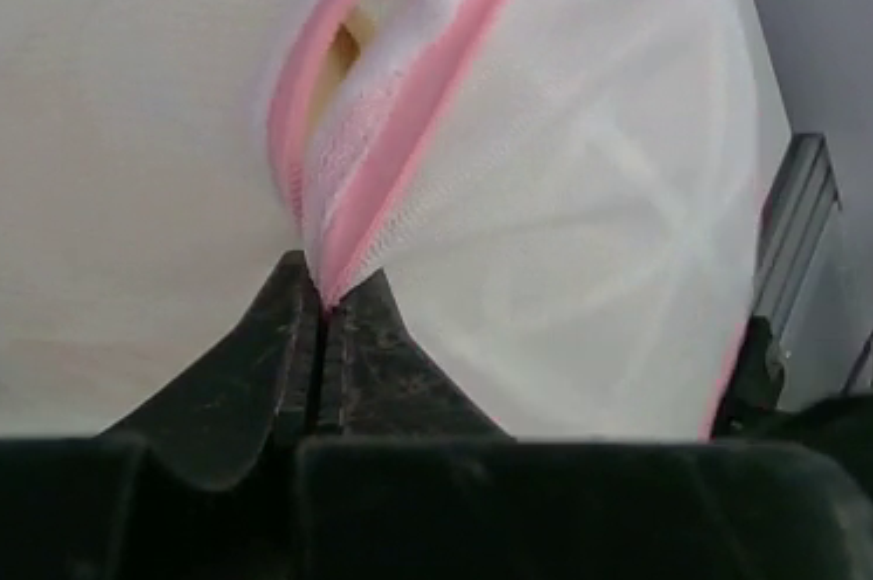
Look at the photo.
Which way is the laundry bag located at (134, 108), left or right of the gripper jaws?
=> Left, judging by the image.
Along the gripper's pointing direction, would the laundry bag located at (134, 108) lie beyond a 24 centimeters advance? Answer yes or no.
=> No
